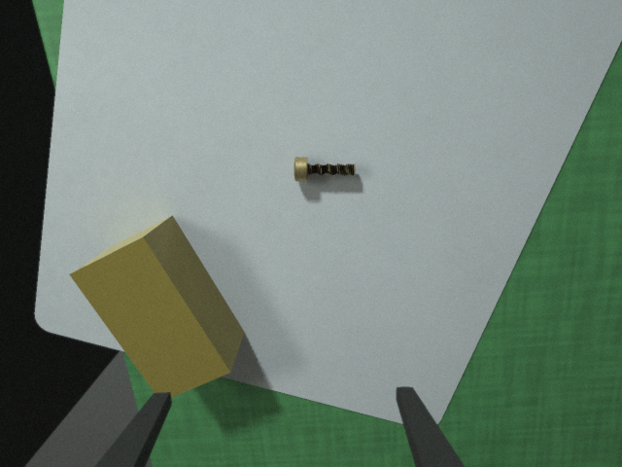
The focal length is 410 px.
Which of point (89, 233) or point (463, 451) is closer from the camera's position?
point (89, 233)

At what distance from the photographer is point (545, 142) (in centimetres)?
25.8

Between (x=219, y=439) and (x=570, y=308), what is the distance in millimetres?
288

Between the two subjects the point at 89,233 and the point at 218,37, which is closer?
the point at 218,37

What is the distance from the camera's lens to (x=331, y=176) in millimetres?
268

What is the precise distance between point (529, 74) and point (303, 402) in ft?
0.908

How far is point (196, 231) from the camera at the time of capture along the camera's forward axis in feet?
0.923

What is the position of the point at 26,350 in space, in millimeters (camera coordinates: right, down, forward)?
(-465, 191, 671)

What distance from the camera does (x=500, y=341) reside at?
302mm

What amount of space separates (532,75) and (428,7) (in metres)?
0.075

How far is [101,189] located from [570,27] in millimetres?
306

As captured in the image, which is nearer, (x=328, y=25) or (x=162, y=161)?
(x=328, y=25)

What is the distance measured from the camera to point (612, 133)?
257mm

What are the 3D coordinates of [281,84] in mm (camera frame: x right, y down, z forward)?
(-18, -91, 251)

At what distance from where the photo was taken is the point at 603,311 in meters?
0.293

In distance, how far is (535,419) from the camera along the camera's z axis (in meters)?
0.322

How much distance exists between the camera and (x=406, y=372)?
0.311 m
